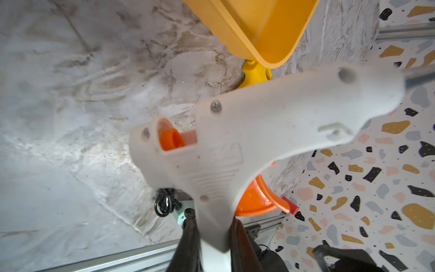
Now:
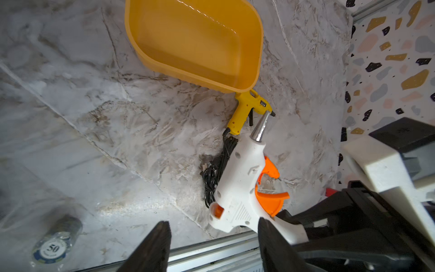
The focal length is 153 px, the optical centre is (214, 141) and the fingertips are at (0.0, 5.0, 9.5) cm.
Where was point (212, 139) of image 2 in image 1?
[191, 120]
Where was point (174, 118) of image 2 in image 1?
[133, 60]
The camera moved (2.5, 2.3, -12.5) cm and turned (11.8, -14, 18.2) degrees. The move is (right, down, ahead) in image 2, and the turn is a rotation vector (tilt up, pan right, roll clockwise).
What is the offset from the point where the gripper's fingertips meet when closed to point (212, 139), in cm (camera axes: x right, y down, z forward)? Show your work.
Same point in image 1: (191, 120)
Lens distortion: small
Corrected for the turn = (191, 120) rotated by (-11.8, 14, -18.2) degrees = (228, 154)
Parallax in x = 228 − 212 = 16 px
Pixels from centre = 228 − 214 = 14 px
Depth = (focal length × move right − pixels from centre × move ahead) / parallax = (153 × 2.5 − 14 × (-12.5)) / 16 = (382.5 − (-175)) / 16 = 557.5 / 16 = 34.8 cm
Right of the camera ≈ -0.5 cm
Down from the camera ≈ -0.3 cm
From the fingertips = (right, down, depth) − fingertips = (-0.5, -0.3, 34.8) − (0.0, 5.0, 9.5) = (-0.5, -5.3, 25.3) cm
Would the fingertips close on that exact spot? no
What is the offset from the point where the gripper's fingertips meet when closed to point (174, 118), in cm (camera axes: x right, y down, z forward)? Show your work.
Same point in image 1: (133, 60)
Lens distortion: small
Corrected for the turn = (133, 60) rotated by (-11.8, 14, -18.2) degrees = (166, 121)
Parallax in x = 166 − 174 = -8 px, too small to triangulate
Depth ≈ 31.2 cm
Right of the camera ≈ -8.2 cm
Down from the camera ≈ -4.3 cm
From the fingertips = (right, down, depth) − fingertips = (-8.2, -4.3, 31.2) − (0.0, 5.0, 9.5) = (-8.2, -9.3, 21.7) cm
Would the fingertips close on that exact spot? no
